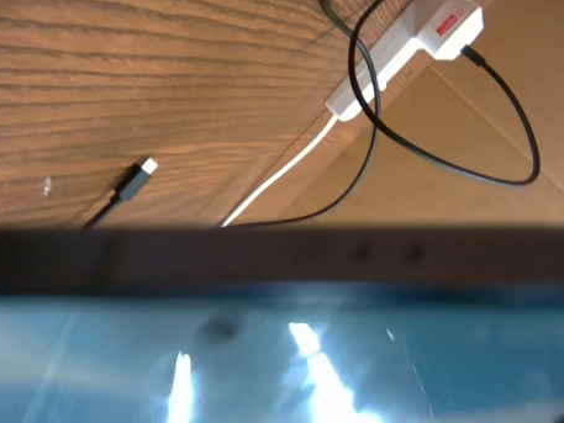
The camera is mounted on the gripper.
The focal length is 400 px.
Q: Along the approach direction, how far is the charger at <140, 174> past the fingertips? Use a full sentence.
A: Moving straight along its axis, the tool tip reaches the level of the charger at <140, 174> after 14.0 centimeters.
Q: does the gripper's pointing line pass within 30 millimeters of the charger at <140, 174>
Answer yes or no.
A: No.
